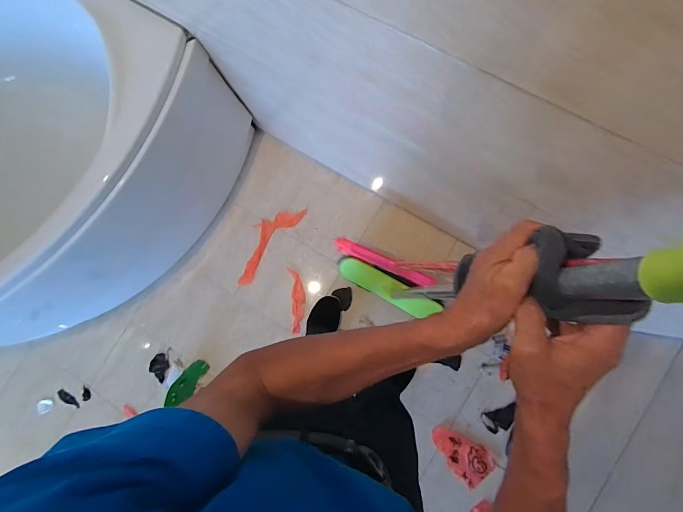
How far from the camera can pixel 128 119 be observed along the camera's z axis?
0.898m

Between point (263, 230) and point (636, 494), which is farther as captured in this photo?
point (263, 230)

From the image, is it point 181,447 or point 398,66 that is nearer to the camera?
point 181,447

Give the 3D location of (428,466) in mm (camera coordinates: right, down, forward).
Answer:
(277, 676, 1158)

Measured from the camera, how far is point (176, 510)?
0.196 m

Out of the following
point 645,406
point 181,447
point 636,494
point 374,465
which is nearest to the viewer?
point 181,447

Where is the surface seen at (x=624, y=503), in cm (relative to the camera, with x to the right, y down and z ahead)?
(63.6, 55.6, 81.4)

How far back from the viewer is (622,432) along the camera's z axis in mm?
944

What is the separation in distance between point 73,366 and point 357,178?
1182mm

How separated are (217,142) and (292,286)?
554 mm

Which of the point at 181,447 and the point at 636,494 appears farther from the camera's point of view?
the point at 636,494

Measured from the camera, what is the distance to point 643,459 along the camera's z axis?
0.851 metres

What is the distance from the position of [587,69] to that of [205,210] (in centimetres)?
122.6

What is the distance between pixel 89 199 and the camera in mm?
849

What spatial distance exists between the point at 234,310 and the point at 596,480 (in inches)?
45.90

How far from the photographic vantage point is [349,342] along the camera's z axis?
1.119ft

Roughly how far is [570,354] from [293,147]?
127.5 centimetres

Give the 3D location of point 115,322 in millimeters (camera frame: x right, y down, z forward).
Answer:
(-809, 238, 1296)

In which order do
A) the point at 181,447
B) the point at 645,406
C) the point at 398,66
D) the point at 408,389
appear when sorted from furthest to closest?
the point at 408,389 > the point at 645,406 > the point at 398,66 > the point at 181,447

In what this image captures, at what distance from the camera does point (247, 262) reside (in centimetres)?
135.8

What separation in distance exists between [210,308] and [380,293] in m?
0.635

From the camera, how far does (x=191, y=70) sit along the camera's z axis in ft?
3.064

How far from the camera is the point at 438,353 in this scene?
332 millimetres
